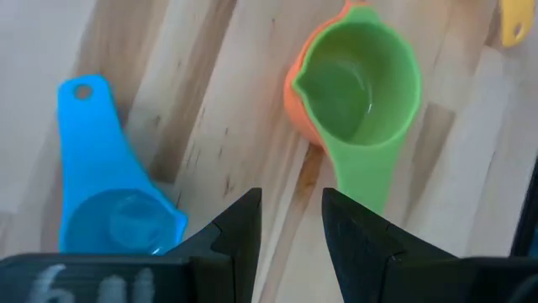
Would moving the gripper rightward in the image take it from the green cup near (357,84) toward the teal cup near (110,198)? no
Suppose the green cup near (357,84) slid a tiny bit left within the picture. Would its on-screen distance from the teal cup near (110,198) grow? no
